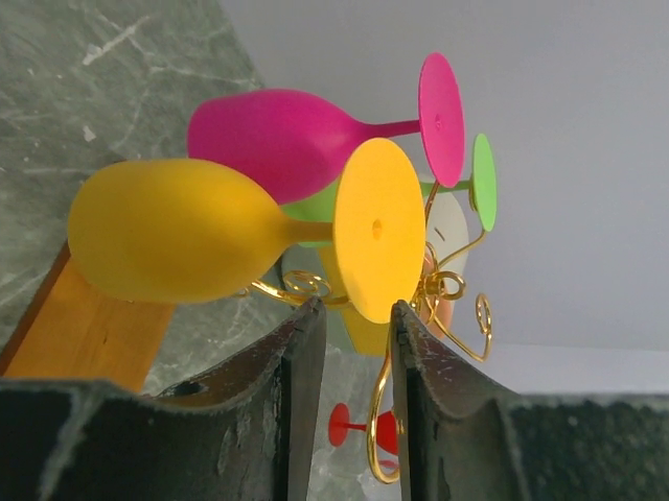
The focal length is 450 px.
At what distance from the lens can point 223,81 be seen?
1.957 ft

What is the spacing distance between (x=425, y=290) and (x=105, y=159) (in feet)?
1.130

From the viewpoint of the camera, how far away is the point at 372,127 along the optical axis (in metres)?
0.275

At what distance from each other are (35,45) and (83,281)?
0.204 meters

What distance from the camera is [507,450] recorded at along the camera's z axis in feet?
0.105

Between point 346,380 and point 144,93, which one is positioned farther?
point 346,380

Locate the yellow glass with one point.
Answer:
[169, 245]

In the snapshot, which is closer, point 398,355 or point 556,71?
point 398,355

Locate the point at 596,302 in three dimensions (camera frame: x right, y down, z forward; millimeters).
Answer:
(494, 98, 803)

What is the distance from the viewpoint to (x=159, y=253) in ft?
0.718

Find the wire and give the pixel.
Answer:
[448,290]

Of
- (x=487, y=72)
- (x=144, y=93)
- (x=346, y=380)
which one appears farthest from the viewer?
(x=346, y=380)

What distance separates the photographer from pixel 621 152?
567mm

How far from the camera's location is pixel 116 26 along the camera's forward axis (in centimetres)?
46.9

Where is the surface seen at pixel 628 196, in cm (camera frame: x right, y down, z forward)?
(42.7, -7.8, 61.3)

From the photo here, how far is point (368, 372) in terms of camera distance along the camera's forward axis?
92.6 centimetres

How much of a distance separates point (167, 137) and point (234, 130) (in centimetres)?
26.3

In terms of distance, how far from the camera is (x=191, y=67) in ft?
1.811

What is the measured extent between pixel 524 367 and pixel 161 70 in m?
0.880
